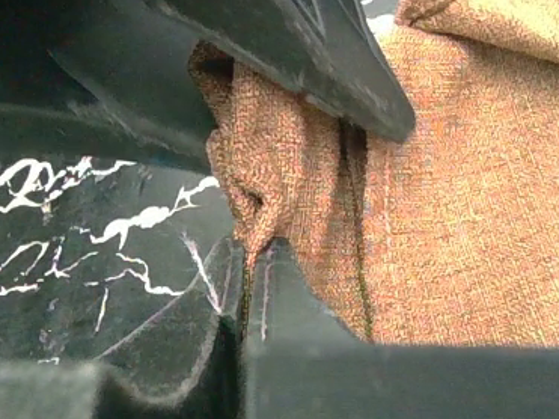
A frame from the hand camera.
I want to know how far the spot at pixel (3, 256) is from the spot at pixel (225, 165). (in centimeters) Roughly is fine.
17
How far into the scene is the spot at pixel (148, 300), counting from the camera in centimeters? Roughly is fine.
23
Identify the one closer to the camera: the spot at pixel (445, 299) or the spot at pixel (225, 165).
spot at pixel (225, 165)
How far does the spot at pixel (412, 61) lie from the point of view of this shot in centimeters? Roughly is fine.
18
